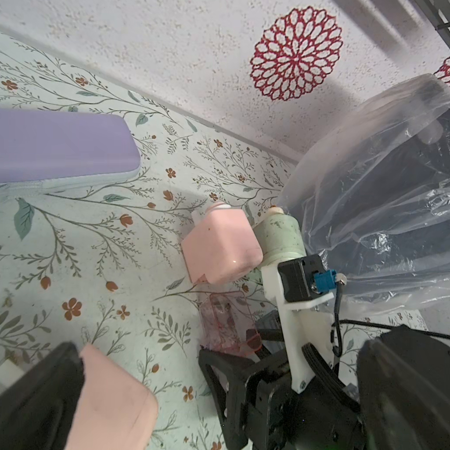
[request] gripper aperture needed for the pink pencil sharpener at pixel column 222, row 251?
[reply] Approx. 8.6cm.
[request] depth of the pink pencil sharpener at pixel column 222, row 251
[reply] Approx. 30.0cm.
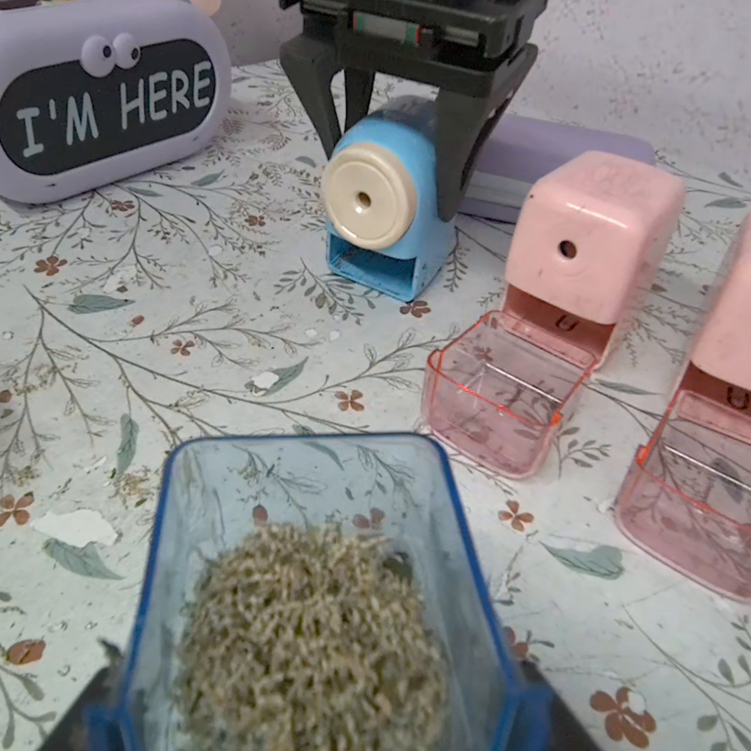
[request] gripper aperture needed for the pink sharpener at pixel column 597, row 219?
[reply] Approx. 5.5cm.
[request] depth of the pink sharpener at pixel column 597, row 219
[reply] Approx. 25.3cm.
